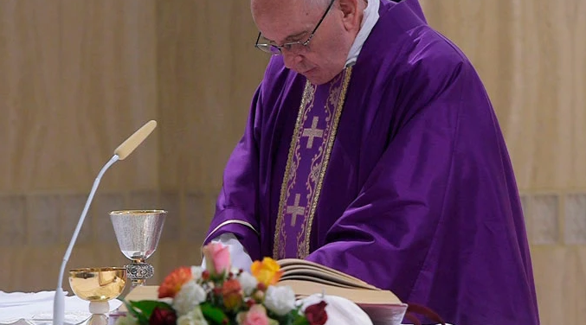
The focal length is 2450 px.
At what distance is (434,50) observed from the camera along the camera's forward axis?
768 cm

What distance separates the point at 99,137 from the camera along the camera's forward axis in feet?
46.6

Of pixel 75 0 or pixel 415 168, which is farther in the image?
pixel 75 0

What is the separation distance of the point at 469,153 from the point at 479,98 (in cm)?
26

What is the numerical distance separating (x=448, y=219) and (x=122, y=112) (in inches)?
289

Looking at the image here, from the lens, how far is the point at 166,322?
381 centimetres

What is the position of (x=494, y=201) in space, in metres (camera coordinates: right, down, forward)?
(0.60, 0.12, 7.35)

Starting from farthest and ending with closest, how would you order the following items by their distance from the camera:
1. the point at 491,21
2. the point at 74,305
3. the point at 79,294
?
the point at 491,21 → the point at 74,305 → the point at 79,294

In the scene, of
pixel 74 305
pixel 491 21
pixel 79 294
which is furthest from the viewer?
pixel 491 21

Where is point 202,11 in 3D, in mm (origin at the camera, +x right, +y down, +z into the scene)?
(-531, -890, 14444)

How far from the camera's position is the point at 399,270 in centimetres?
684

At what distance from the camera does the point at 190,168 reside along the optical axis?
14.6 meters

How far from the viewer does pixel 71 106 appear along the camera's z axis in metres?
14.1

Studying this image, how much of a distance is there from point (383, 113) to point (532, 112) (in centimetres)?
503

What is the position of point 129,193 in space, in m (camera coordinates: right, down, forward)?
(-0.97, 0.18, 14.49)

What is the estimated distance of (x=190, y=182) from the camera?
1458cm

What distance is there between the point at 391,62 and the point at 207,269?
12.6 ft

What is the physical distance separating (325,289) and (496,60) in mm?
7654

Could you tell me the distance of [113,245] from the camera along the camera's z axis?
14322 mm

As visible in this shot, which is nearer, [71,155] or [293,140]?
[293,140]

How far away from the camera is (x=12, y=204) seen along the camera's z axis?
45.4 ft

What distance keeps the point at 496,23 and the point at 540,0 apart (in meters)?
0.26

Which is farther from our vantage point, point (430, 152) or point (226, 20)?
point (226, 20)
